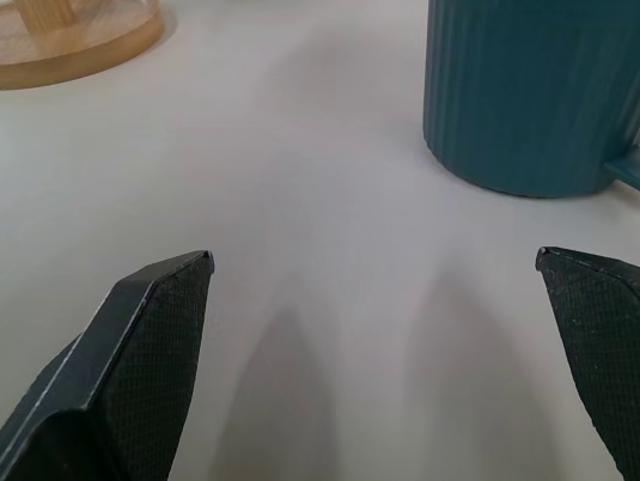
1. What's the range from the camera to the mug @ 550,71? A rough figure will do.
It's about 13 cm away.
2. Looking at this photo, what's the depth of the spot at 14,34? A rough figure will do.
The camera is 29 cm from the spot at 14,34.
3. Range to the spot at 554,291? A rough figure will do.
Somewhere near 10 cm.
4. I need to know: is the spot at 458,127 nearer the camera than the spot at 86,357 is?
No.
5. what is distance of the spot at 552,144 to the camera
A rough figure will do.
It's 14 cm away.
6. Range to the spot at 127,83? A rough figure will do.
Around 26 cm.
7. Give me the range from the camera to the spot at 479,330. A rough figure will do.
It's about 12 cm away.
